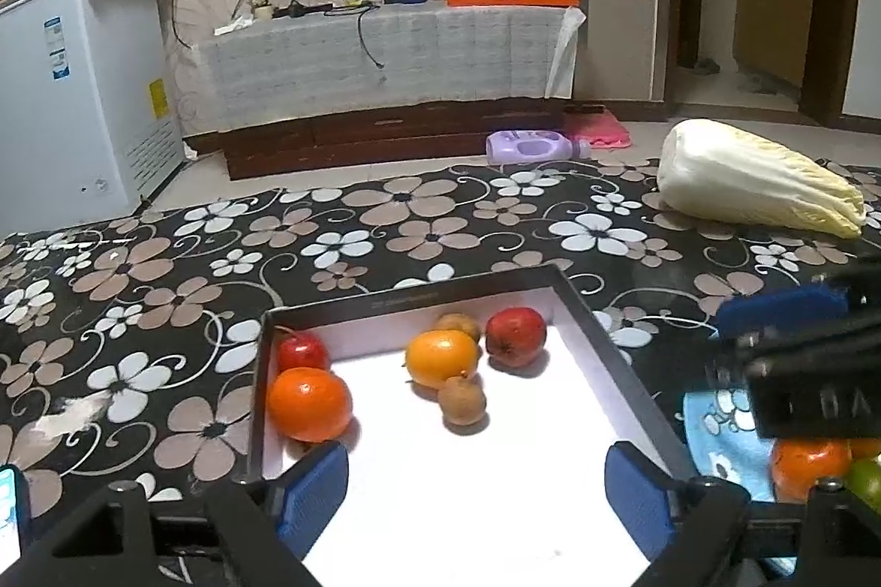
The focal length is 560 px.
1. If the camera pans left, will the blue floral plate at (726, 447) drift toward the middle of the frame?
no
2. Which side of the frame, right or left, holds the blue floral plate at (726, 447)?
right
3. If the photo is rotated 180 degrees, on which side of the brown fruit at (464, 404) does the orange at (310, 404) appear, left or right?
right
